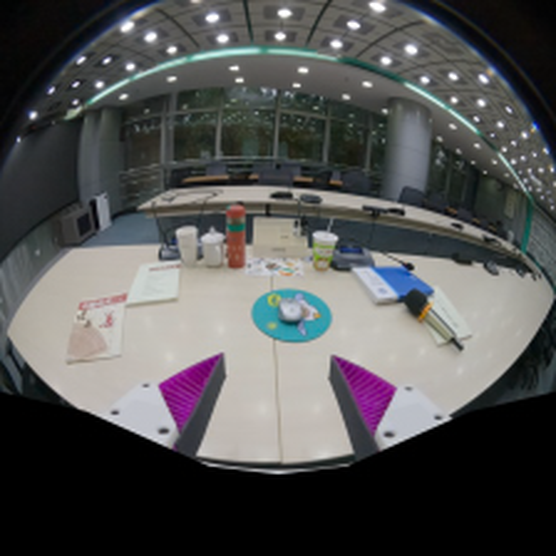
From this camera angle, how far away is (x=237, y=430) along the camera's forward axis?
0.308 metres

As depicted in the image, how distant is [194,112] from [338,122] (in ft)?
11.861

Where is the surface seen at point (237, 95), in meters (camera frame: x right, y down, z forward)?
(-0.988, -4.344, 3.711)

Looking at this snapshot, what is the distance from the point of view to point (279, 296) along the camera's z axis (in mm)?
656

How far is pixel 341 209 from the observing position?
1.872 m

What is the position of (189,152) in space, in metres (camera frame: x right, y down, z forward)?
(-2.141, -3.018, 4.305)

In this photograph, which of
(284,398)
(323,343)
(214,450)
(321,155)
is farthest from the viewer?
(321,155)

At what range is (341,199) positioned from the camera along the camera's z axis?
7.047ft

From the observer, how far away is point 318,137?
4594 millimetres

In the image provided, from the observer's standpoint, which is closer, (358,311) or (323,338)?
(323,338)

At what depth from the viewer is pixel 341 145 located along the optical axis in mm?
4743

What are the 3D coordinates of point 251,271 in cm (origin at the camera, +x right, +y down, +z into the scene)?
(-9.5, -2.0, 77.7)

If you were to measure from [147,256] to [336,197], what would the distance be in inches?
80.72

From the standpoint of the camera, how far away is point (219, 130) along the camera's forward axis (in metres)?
4.143

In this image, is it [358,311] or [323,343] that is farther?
[358,311]

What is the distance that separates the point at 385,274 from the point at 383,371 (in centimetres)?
44.8

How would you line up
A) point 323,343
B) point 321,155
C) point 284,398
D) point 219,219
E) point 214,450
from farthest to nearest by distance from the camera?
1. point 321,155
2. point 219,219
3. point 323,343
4. point 284,398
5. point 214,450

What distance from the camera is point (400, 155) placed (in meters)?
3.216

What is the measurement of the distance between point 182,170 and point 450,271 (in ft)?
16.919

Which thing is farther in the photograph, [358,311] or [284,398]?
[358,311]

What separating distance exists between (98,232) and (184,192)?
2755 millimetres

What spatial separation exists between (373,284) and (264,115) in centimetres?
522.2

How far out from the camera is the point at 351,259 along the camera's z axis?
83.7cm
